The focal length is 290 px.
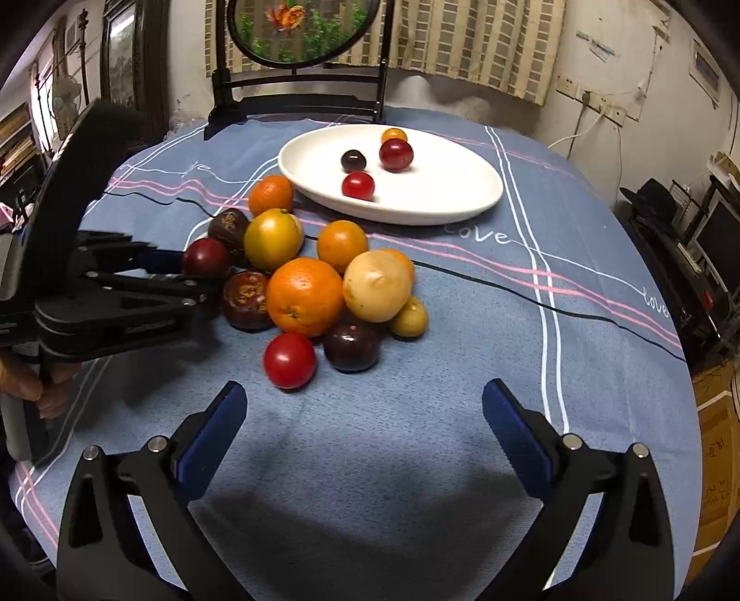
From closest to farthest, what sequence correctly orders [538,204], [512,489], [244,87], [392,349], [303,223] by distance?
[512,489], [392,349], [303,223], [538,204], [244,87]

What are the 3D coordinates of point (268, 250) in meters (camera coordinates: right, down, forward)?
(-0.061, -0.032, 0.168)

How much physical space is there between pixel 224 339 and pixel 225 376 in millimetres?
27

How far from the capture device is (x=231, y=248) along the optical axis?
0.594 feet

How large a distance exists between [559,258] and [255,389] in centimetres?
27.9

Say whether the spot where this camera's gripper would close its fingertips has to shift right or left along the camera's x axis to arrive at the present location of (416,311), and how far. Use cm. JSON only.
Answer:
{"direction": "right", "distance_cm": 2.8}

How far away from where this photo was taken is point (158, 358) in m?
0.148

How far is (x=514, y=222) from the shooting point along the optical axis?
26.6 cm

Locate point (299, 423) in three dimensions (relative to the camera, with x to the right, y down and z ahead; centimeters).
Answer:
(-3.5, 6.3, 13.5)

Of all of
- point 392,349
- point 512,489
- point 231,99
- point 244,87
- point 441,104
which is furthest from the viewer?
point 244,87

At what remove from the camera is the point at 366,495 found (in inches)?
4.40

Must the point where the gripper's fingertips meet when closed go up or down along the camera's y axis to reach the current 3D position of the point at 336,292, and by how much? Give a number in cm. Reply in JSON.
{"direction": "up", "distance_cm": 4.1}

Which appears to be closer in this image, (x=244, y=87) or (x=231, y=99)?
(x=231, y=99)

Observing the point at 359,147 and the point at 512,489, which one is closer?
the point at 512,489

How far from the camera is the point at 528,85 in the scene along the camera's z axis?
0.633m

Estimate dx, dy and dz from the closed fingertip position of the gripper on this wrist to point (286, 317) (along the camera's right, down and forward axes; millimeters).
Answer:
(-44, -28, 20)

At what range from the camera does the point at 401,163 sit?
30.5 cm

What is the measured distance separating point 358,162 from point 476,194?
0.137m

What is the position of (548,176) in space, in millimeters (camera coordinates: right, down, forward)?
(296, -203, 359)

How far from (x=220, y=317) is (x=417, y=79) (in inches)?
44.34

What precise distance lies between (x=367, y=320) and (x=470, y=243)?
14.4 cm

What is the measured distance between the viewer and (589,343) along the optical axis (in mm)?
169

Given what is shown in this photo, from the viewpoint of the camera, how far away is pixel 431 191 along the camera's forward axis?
29.4 cm

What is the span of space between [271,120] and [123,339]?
0.541 meters

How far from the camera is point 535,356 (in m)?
0.166

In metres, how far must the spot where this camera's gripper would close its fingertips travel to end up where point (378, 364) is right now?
0.032

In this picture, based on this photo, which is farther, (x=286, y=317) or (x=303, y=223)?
(x=303, y=223)
